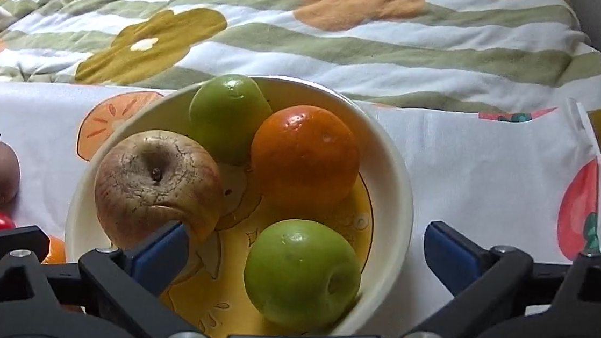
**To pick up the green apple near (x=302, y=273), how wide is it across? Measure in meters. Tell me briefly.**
The width across the green apple near (x=302, y=273) works out to 0.05 meters.

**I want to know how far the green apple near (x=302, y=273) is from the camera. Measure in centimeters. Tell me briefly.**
The green apple near (x=302, y=273) appears at a camera distance of 16 centimeters.

